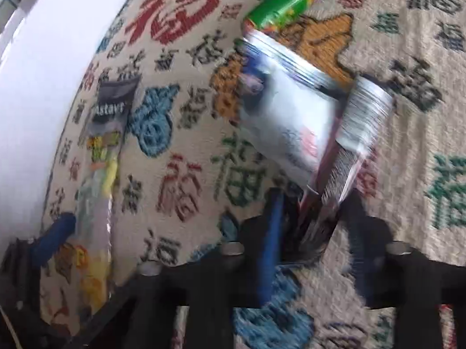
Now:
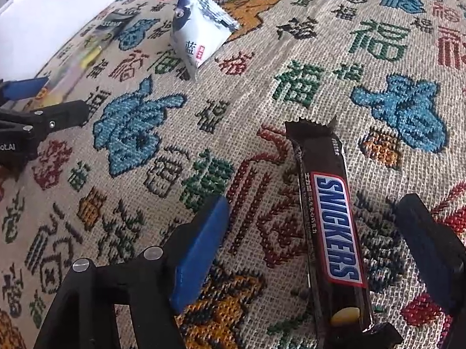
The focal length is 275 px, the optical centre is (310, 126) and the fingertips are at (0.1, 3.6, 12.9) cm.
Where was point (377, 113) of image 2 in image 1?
out of view
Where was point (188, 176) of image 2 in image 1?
out of view
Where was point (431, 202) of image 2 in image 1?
out of view
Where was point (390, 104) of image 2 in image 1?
out of view
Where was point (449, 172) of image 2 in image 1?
out of view
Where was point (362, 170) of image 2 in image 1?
out of view
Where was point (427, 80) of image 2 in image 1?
out of view
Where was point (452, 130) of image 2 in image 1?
out of view
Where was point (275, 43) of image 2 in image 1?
[395, 124]
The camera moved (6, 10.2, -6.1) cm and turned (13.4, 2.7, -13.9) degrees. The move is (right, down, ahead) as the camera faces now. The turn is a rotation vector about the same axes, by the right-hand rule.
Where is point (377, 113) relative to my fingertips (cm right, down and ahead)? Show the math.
In image 1: out of view, so can't triangulate
Depth ≈ 15.1 cm
Right of the camera = (x - centre x) · depth / focal length = (377 - 310) · 15.1 / 275 = 3.7 cm
Down from the camera = (y - centre y) · depth / focal length = (113 - 126) · 15.1 / 275 = -0.7 cm
From the fingertips = (right, down, depth) - fingertips = (3.7, -0.7, 15.1) - (0.1, 3.6, 12.9) = (3.6, -4.3, 2.2) cm
Would closing now pinch that exact spot? no
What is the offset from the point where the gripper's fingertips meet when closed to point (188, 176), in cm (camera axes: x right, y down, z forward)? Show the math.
In image 1: out of view, so can't triangulate
Depth ≈ 12.9 cm
Right of the camera ≈ -6.2 cm
Down from the camera ≈ 2.6 cm
From the fingertips = (right, down, depth) - fingertips = (-6.2, 2.6, 12.9) - (0.1, 3.6, 12.9) = (-6.3, -1.0, 0.0) cm
Would closing now pinch that exact spot? no
